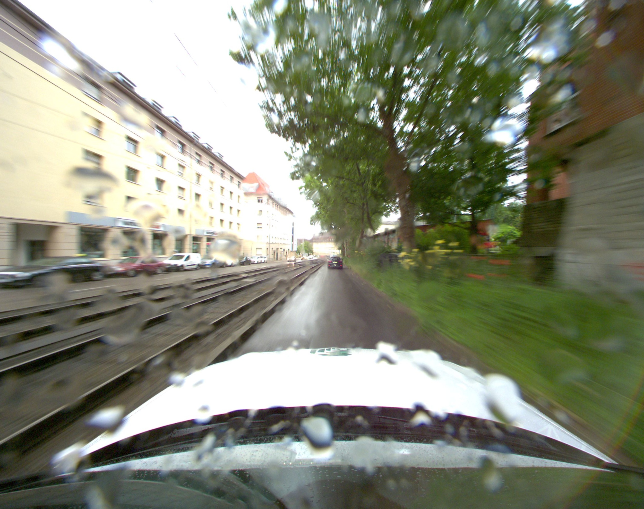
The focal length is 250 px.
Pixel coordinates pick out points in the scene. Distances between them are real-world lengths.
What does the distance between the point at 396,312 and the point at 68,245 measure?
2366cm

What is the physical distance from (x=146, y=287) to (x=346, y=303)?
432 inches

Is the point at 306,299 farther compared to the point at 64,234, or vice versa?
the point at 64,234

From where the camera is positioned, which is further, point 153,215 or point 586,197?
point 153,215

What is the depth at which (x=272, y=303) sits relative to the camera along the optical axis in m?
9.26

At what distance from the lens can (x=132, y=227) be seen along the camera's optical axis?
24.3 m

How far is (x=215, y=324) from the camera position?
6.66 m

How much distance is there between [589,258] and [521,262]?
502 centimetres

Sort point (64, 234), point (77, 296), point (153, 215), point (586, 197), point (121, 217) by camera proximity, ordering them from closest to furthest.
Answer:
point (586, 197), point (77, 296), point (64, 234), point (121, 217), point (153, 215)

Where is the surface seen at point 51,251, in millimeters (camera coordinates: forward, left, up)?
(22333, 23694, 234)

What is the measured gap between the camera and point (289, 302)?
920 centimetres

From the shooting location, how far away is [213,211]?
39.9m

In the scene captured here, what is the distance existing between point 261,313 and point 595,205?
10.2 meters

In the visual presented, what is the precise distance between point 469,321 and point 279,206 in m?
71.9

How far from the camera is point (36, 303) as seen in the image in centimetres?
896

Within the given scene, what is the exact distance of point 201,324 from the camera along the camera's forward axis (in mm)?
6775

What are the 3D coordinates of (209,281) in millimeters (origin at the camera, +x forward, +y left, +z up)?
(14982, 6674, -1580)

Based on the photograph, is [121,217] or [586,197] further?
[121,217]

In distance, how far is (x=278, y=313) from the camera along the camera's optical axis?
749cm

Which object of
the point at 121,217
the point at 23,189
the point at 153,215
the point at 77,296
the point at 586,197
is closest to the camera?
the point at 586,197

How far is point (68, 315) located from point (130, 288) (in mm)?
6182

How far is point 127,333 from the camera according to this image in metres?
5.81

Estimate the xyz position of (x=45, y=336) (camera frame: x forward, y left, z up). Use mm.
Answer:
(5829, 6297, -1833)
